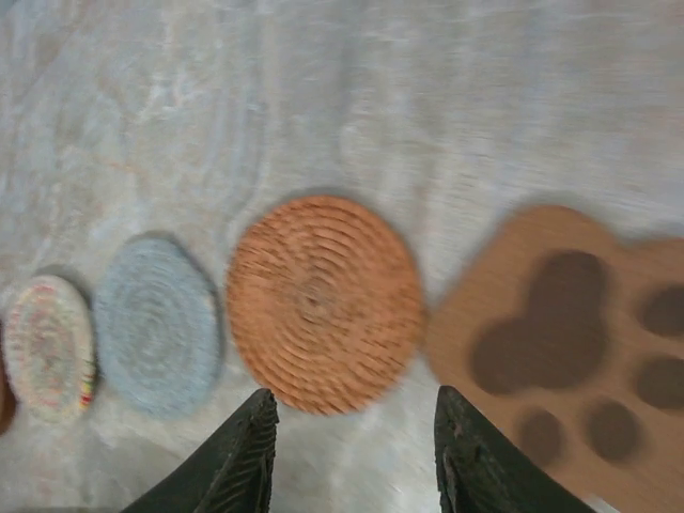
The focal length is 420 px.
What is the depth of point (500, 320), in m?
0.170
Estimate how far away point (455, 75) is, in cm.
18.0
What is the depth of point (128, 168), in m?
0.261
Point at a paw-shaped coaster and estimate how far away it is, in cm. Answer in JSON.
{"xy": [566, 342], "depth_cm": 16.1}
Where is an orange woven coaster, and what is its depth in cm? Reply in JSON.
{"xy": [323, 302], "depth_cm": 20.4}
